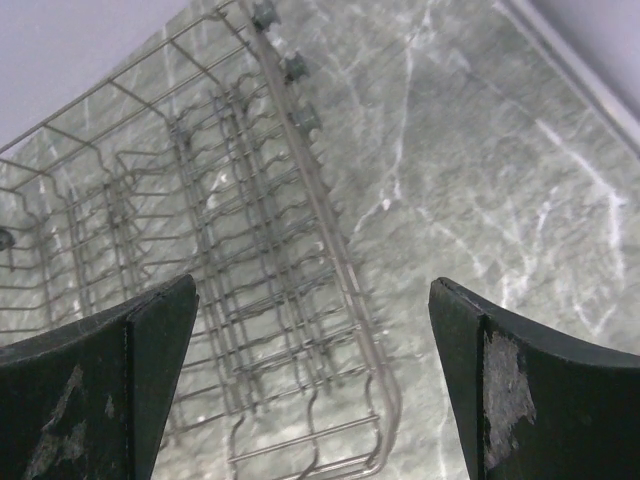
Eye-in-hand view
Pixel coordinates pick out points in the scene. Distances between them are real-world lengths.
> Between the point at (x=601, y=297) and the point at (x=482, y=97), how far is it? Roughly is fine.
Roughly 207 millimeters.
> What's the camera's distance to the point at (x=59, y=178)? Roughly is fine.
Roughly 550 millimeters.
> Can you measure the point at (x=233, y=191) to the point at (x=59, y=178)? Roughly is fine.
Roughly 290 millimeters.
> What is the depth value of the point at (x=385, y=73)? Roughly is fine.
Roughly 413 millimeters.
